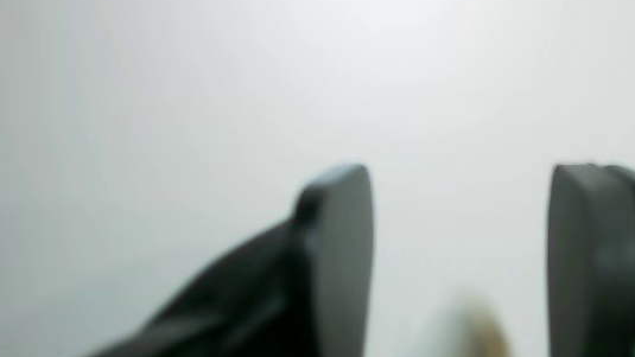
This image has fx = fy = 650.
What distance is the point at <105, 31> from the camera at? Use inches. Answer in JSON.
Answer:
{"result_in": 6.2}
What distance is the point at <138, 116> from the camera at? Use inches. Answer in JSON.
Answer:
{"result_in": 6.1}
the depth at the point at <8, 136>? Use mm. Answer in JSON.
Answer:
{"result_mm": 154}
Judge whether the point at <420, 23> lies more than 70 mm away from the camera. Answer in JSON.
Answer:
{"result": true}
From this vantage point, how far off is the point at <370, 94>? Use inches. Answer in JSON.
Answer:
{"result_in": 6.1}
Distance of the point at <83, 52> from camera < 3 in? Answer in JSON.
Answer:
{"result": false}
